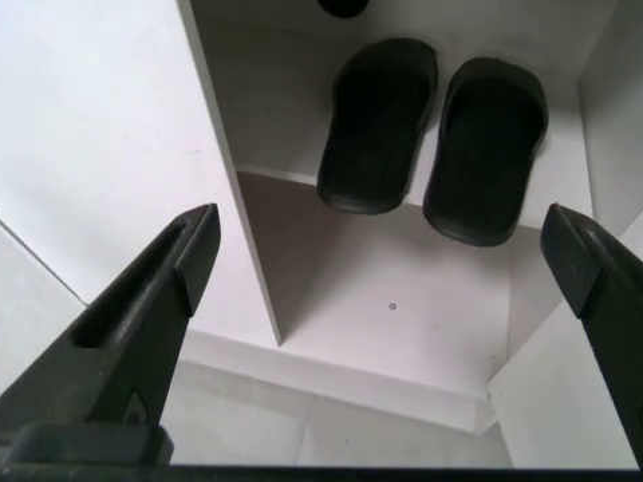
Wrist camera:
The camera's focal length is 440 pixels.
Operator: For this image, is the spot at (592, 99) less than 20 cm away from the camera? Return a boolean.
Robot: false
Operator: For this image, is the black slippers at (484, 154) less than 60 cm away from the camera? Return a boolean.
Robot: true
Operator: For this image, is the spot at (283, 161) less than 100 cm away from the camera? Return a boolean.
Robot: true
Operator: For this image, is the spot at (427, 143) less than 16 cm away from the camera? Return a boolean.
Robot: false
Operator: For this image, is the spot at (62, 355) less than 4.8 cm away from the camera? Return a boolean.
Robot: false
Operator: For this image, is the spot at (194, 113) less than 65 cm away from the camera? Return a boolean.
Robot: true
